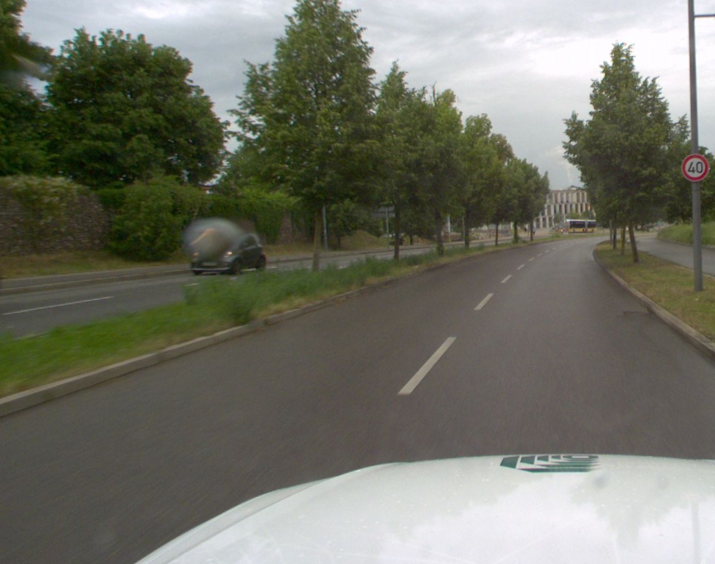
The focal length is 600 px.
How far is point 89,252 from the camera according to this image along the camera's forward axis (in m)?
30.4

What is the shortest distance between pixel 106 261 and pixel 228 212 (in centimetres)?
1097

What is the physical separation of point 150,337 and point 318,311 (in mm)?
3533

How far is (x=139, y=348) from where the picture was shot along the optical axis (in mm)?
8553

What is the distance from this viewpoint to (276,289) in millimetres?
12665

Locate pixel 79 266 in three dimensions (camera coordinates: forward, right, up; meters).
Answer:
(28.16, -10.24, 0.74)

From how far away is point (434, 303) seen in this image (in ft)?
42.4

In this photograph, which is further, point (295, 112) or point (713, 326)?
point (295, 112)

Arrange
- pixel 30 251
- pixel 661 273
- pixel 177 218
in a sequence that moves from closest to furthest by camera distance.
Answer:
1. pixel 661 273
2. pixel 30 251
3. pixel 177 218

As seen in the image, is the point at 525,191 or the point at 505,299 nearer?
the point at 505,299

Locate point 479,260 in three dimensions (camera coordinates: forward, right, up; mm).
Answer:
(29599, 6116, 1003)

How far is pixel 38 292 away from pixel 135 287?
2.22 metres

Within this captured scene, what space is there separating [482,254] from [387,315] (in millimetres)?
24142

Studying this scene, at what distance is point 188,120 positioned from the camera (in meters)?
37.4

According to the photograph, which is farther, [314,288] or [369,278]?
[369,278]

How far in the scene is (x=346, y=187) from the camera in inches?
627

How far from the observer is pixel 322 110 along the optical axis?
57.3ft

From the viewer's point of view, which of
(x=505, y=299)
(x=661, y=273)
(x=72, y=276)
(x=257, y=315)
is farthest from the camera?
(x=72, y=276)

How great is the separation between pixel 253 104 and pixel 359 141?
2.64m

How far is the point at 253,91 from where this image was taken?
15.4 meters

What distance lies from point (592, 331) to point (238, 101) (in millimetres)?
10939

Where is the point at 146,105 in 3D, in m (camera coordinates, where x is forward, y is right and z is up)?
(37.40, -10.89, 9.76)

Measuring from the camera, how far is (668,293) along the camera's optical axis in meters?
11.8
